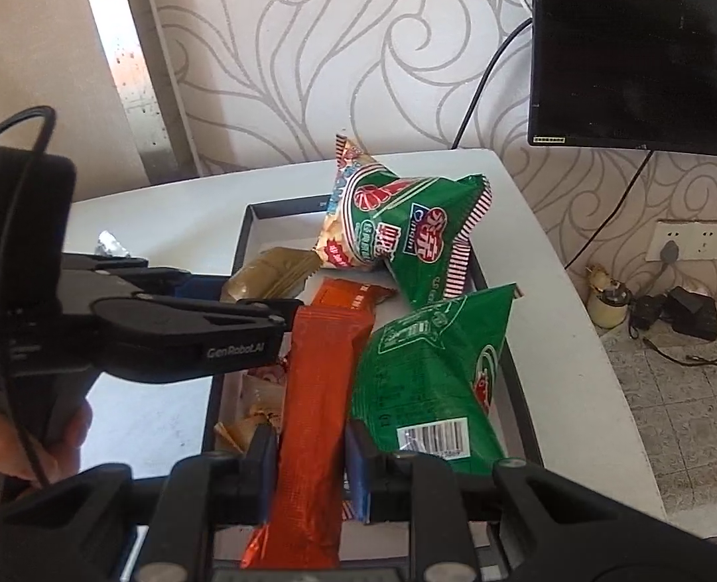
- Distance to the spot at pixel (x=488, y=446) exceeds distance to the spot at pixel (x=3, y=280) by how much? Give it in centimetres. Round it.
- around 7 cm
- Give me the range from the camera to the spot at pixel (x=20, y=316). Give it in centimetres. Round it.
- around 13 cm
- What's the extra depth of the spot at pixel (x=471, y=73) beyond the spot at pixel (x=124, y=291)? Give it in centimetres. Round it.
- around 39 cm
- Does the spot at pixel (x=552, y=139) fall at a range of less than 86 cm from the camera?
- yep
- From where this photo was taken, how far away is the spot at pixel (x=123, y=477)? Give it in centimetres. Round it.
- around 8 cm
